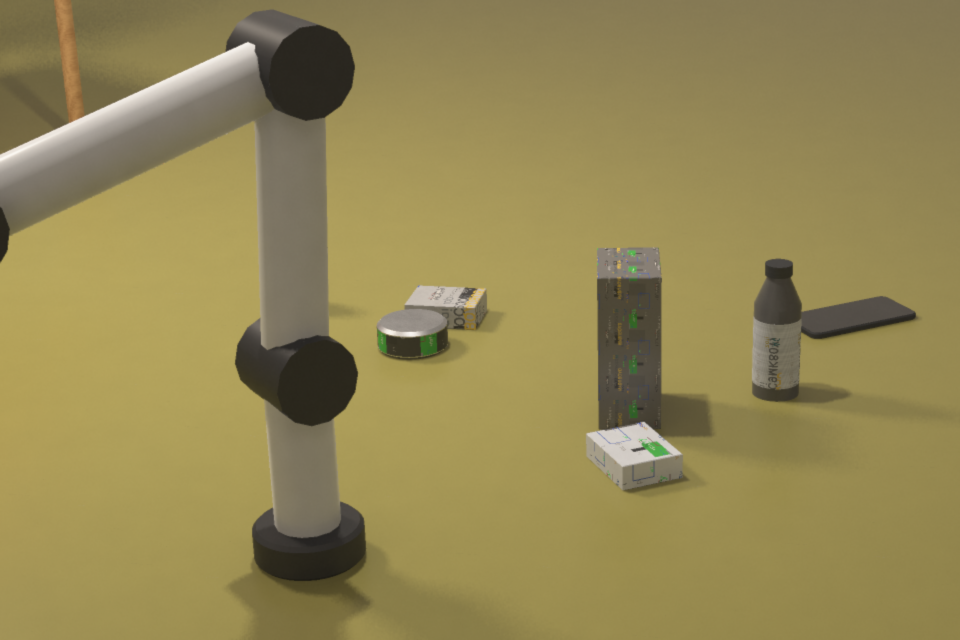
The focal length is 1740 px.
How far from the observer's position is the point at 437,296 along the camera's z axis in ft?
7.152

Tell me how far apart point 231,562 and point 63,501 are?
0.760 feet

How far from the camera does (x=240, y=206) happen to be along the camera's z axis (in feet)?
8.746

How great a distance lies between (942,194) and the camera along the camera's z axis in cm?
260.3

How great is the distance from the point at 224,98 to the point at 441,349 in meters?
0.714

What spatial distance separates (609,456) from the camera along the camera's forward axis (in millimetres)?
1748

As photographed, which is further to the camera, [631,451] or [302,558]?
[631,451]

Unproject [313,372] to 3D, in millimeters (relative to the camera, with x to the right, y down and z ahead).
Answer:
(-145, 46, 1521)

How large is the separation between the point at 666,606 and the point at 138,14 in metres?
2.948

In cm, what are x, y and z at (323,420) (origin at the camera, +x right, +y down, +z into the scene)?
(-13.8, 8.9, 154.1)

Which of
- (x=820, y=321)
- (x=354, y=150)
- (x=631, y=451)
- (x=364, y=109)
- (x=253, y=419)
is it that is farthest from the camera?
(x=364, y=109)

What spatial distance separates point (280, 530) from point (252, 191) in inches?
47.99

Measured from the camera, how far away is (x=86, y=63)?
364.7 cm

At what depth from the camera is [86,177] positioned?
1382mm

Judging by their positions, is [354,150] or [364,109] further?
[364,109]

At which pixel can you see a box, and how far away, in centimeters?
(634, 456), 174.1 centimeters

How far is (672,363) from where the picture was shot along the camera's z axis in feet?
6.664

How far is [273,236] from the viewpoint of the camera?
1.492 metres

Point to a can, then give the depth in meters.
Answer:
[412,334], 2.055 meters
